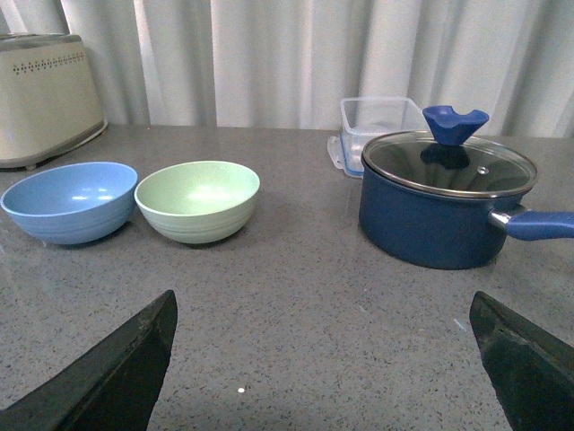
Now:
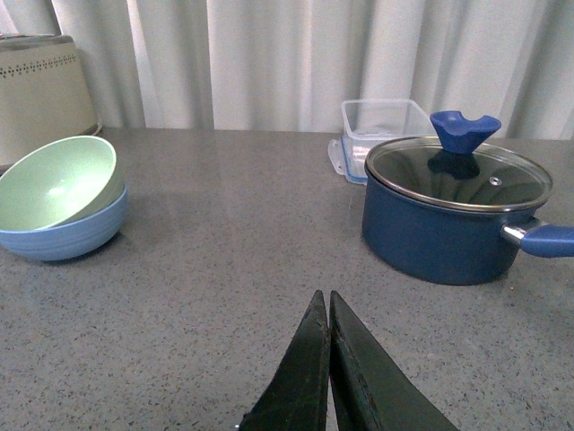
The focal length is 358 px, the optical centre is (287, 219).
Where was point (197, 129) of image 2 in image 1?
[201, 126]
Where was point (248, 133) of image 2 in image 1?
[250, 130]
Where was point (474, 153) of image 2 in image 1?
[465, 146]
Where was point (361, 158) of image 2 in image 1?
[359, 152]
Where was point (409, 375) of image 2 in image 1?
[400, 348]
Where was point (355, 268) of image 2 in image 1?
[352, 254]
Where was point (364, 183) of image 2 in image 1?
[361, 176]
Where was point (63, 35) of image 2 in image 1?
[71, 34]
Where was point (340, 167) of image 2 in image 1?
[339, 162]
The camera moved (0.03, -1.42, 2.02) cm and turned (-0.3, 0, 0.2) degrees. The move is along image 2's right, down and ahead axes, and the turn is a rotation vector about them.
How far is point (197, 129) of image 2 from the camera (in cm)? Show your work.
In image 1: (201, 126)
Lens distortion: small
Corrected for the turn = (201, 126) rotated by (0.3, 0, -0.2) degrees = (201, 124)
Disparity in y = 124 − 129 = -5 px, too small to triangulate
Depth by eye ≈ 75.1 cm
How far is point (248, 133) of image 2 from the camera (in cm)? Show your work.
In image 1: (250, 130)
Lens distortion: small
Corrected for the turn = (250, 130) rotated by (0.3, 0, -0.2) degrees = (250, 128)
Disparity in y = 128 − 133 = -5 px, too small to triangulate
Depth by eye ≈ 72.4 cm
